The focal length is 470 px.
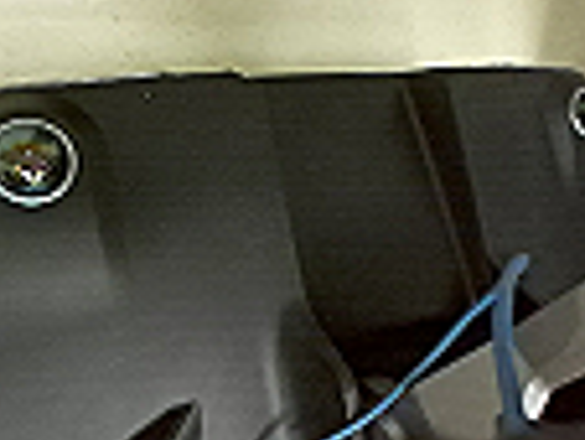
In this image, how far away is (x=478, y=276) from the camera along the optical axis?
0.453 metres

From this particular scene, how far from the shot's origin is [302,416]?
32.4 cm

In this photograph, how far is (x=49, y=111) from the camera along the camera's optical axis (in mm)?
299

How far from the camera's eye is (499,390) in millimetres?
233

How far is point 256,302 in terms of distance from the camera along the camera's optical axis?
0.336 meters

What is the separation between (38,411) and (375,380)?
216 millimetres

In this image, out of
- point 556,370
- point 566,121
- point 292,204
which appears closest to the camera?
point 556,370

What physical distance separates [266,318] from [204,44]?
17.91 inches

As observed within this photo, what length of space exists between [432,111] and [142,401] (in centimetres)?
36.8

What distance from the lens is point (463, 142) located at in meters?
0.455

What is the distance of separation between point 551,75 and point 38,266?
52.8 cm

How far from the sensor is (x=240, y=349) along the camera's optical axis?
326 millimetres

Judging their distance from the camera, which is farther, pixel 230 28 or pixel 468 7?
pixel 468 7

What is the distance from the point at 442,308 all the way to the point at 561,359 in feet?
0.733

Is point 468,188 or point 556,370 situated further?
point 468,188

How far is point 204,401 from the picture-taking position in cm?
31.3

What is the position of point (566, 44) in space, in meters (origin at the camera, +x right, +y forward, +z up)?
(0.558, 0.997, 0.360)

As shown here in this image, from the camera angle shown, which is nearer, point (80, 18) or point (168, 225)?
point (168, 225)

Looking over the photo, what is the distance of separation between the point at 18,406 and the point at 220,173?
19.9cm

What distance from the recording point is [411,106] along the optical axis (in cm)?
48.5

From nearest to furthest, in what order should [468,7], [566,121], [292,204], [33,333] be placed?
[33,333], [292,204], [566,121], [468,7]

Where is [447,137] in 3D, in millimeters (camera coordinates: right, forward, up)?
(148, 462, 80)

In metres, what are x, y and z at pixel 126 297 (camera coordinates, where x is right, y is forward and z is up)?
(-0.111, 0.308, -0.052)
